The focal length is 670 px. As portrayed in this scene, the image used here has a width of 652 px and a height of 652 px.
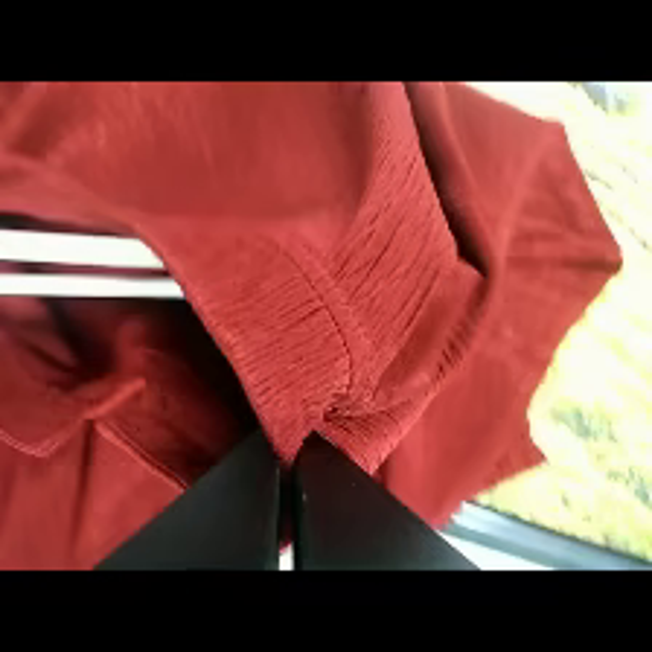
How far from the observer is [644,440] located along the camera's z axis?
43.0 centimetres

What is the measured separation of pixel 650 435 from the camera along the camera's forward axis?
429 mm

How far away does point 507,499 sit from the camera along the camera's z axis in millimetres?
442

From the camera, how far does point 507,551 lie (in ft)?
1.470

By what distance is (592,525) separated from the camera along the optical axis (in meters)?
0.442
